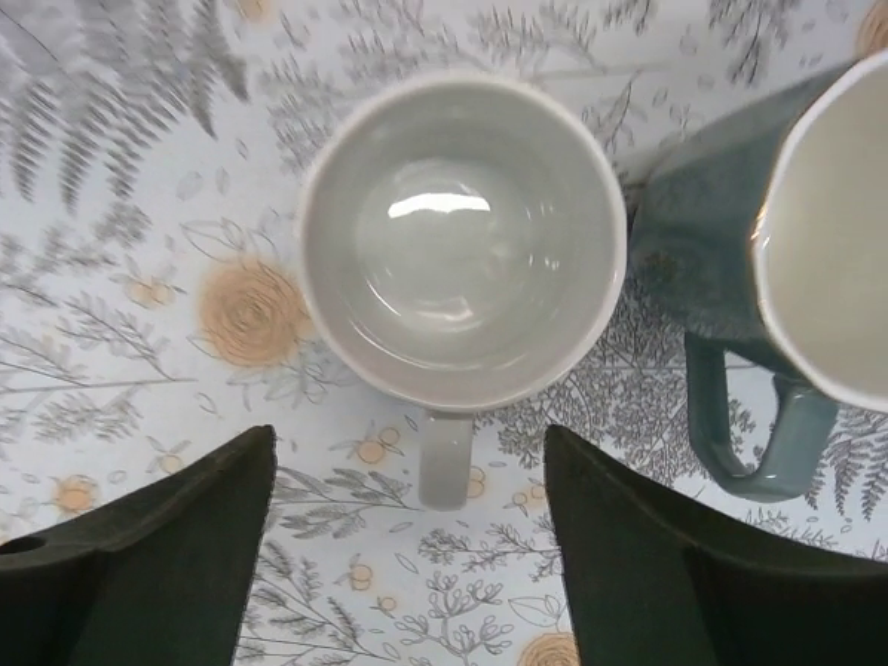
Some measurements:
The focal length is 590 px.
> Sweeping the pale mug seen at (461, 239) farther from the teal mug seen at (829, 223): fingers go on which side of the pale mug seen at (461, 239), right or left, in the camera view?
Right
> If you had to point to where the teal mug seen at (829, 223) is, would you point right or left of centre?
Right
